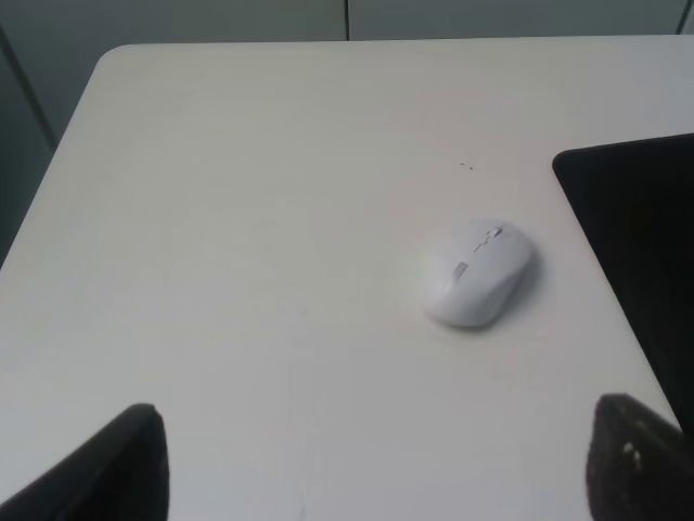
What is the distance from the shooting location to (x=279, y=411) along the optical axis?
41.5 centimetres

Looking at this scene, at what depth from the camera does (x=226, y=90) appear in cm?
63.3

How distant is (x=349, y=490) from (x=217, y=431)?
89 mm

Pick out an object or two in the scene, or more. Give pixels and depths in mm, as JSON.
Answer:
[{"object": "mouse", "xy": [477, 272], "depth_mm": 461}]

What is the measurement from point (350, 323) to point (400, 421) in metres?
0.08

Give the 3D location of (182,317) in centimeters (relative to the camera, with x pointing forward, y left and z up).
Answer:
(46.3, 11.4, -4.2)

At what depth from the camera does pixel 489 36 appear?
0.75m

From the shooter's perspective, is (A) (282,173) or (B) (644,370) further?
(A) (282,173)

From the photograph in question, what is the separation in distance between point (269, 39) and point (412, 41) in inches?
7.04

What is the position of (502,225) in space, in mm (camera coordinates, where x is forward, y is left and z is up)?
(489, -116, 23)

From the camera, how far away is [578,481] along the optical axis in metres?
0.38

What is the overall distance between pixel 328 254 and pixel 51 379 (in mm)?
206

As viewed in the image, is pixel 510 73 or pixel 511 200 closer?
pixel 511 200

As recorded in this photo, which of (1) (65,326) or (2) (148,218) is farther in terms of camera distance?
(2) (148,218)

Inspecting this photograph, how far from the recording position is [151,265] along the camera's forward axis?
49.5 centimetres

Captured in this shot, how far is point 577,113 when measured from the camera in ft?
1.95

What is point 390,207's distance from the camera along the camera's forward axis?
52.6cm

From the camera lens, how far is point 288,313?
463 mm
